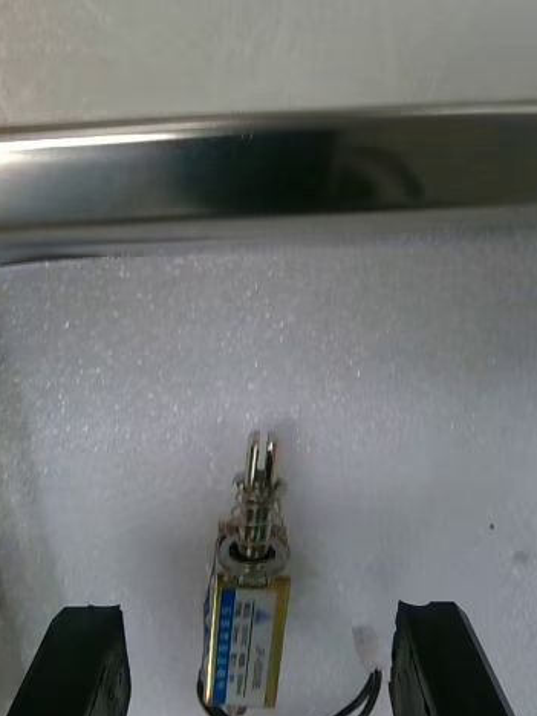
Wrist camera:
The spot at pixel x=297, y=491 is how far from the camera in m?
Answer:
0.117 meters.
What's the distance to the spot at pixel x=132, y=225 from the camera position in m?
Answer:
0.072 meters.
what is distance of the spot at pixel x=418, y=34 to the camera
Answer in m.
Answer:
0.093 meters.
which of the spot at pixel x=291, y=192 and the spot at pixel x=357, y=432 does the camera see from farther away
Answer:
The spot at pixel x=357, y=432.
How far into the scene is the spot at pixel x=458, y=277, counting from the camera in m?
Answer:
0.104 meters.
